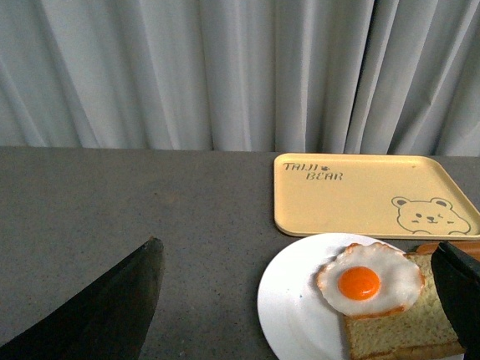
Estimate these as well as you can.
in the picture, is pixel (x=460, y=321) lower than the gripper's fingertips Yes.
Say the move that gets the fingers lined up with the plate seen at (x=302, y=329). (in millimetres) 29 mm to the right / 232 mm down.
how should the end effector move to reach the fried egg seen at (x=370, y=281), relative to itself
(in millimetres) 98 mm to the right / 190 mm down / 164 mm forward.
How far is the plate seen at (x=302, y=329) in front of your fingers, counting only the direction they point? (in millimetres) 140 mm.
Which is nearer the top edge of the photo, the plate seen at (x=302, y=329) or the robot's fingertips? The robot's fingertips.
